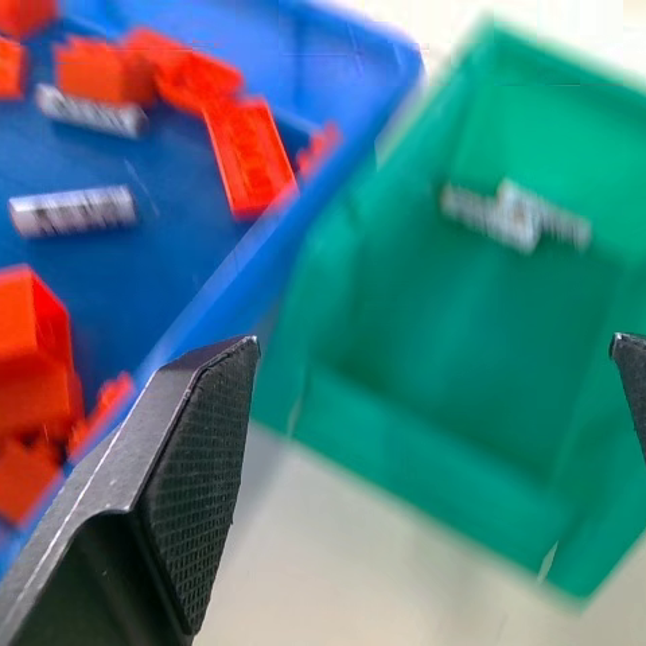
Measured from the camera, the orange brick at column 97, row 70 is 228 millimeters away.
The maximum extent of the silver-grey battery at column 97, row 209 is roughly 45 millimeters.
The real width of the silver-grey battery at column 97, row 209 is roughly 16 millimeters.
